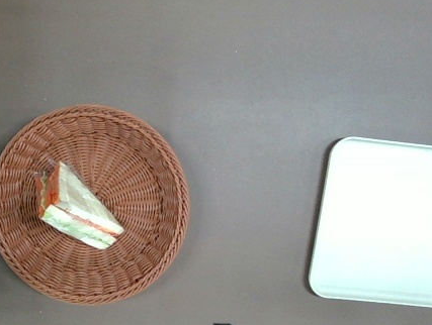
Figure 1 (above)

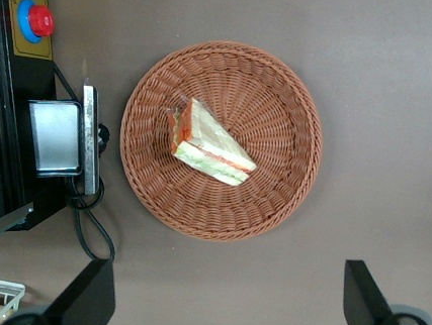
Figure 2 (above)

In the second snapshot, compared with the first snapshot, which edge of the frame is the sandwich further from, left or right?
left

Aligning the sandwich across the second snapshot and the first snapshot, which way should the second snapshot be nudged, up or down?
down

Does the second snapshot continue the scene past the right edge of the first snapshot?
no

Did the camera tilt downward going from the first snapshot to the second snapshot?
yes

